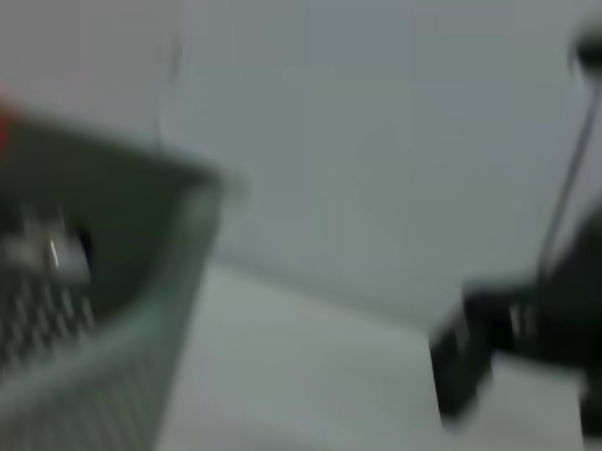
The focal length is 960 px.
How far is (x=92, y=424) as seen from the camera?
0.281 m

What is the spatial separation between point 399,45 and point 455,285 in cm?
22.6

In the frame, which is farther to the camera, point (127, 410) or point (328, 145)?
point (328, 145)

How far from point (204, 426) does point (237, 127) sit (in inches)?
16.35

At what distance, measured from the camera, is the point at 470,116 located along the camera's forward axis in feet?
2.866

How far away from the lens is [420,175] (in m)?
0.894

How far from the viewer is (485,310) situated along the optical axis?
0.368m

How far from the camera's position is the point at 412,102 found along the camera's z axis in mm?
888

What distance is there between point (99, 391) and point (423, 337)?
2.049 feet

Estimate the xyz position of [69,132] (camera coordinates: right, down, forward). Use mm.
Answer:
(-92, -37, 389)

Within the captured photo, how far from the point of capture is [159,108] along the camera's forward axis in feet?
3.120

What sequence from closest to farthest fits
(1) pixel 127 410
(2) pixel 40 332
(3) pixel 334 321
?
(1) pixel 127 410 → (2) pixel 40 332 → (3) pixel 334 321

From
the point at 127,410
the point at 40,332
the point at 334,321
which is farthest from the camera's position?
the point at 334,321

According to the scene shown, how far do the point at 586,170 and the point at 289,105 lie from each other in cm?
27.8

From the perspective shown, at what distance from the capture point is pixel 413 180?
35.30 inches

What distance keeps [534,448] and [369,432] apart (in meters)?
0.125

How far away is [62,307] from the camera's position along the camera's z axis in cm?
39.6

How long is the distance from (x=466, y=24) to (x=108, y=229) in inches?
22.03

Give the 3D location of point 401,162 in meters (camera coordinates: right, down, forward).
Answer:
(0.093, -0.058, 0.898)

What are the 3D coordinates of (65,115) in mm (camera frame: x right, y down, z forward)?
(-185, -87, 770)

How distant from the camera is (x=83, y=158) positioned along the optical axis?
0.386 meters

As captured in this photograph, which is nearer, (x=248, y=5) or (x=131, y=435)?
(x=131, y=435)
